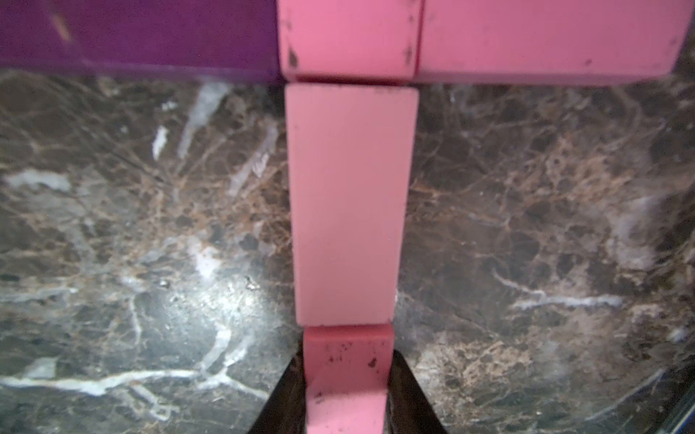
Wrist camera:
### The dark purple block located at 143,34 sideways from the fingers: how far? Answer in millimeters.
left 40

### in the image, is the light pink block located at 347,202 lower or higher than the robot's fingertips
higher

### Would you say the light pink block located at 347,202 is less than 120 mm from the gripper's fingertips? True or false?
true

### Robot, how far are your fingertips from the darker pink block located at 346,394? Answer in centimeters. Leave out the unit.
1.3

